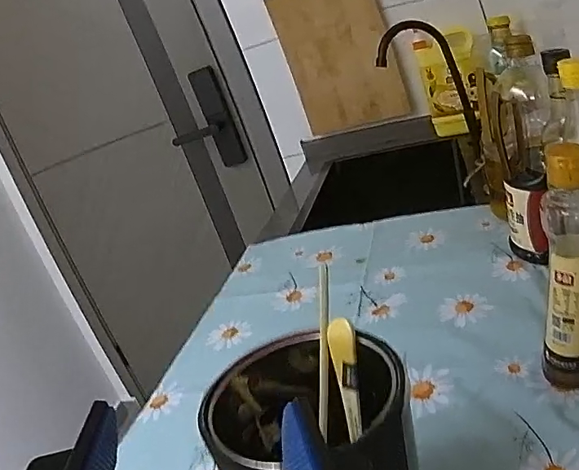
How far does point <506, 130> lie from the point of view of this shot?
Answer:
Estimated at 53.2 centimeters.
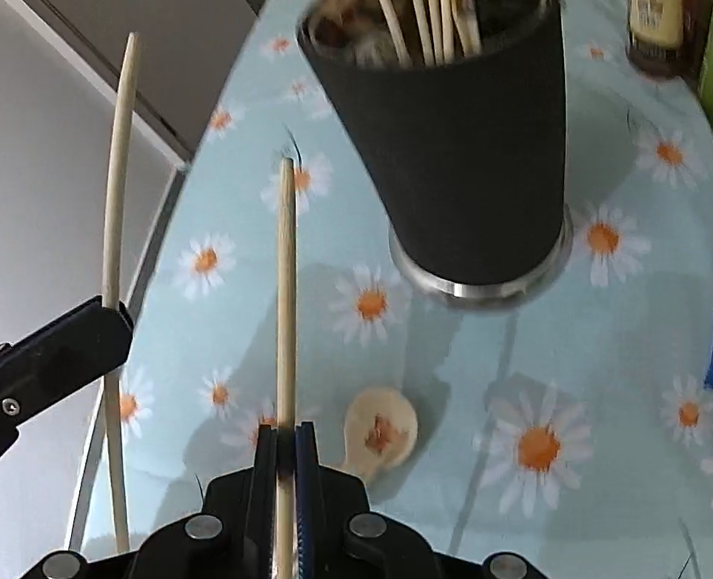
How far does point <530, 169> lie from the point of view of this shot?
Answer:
Estimated at 17.7 centimeters.
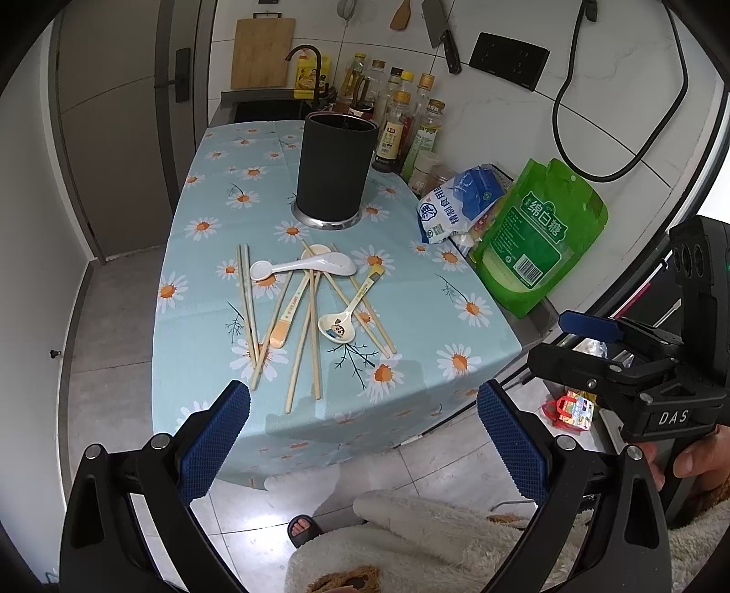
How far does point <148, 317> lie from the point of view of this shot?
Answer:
Estimated at 113.5 centimeters.
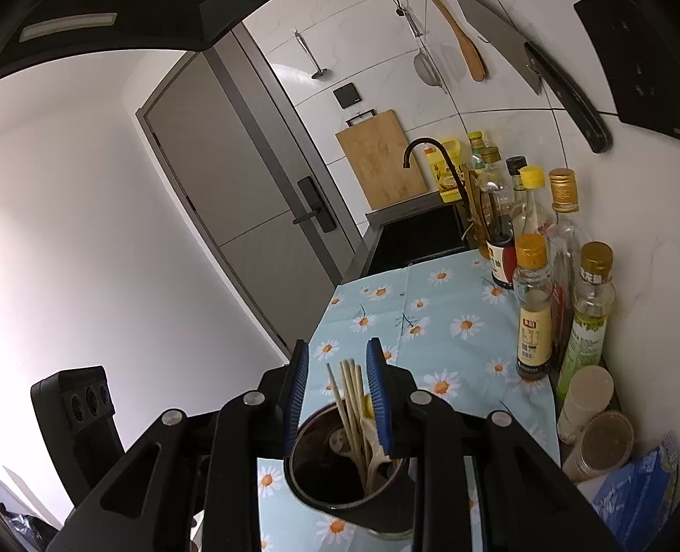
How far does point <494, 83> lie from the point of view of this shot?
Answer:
Estimated at 31.5 centimeters.
